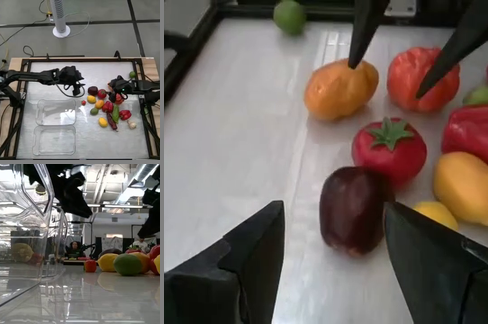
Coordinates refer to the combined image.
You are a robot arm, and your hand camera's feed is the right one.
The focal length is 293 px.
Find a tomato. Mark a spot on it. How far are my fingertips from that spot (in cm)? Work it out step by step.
Where the fingertips would meet: at (334, 216), depth ≈ 11.0 cm
Tomato: at (388, 149), depth ≈ 25.7 cm
Ahead = object depth - fingertip depth = 25.7 - 11.0 = 14.7 cm
Right of the fingertips ≈ 6.1 cm
Down from the fingertips ≈ -3.2 cm
Straight-line distance = √(ahead² + right² + down²) = √(14.7² + 6.1² + (-3.2)²) = 16.2 cm
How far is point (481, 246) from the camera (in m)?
0.07
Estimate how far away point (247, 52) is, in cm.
43.5
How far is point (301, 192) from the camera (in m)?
0.30
